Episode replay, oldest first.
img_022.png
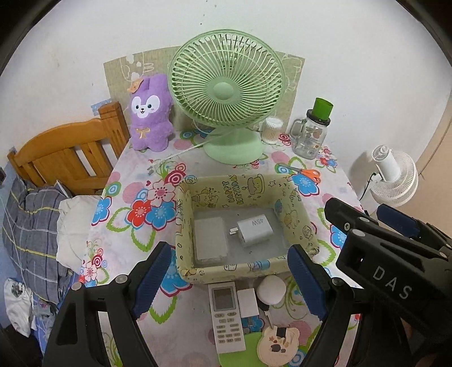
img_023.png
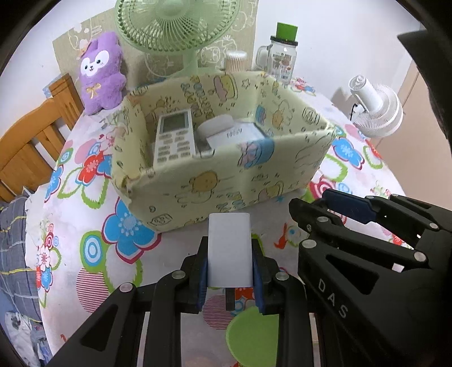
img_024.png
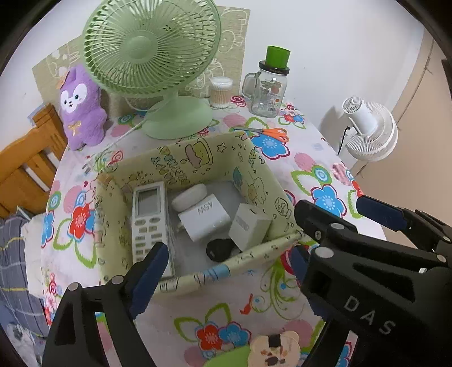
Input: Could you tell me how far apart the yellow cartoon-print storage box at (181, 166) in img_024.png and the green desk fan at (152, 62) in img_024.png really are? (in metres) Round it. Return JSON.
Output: {"estimate_m": 0.16}
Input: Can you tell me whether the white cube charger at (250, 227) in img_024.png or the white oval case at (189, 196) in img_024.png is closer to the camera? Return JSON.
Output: {"estimate": "white cube charger"}
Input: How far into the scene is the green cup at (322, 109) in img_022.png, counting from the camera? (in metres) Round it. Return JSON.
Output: {"estimate_m": 0.36}
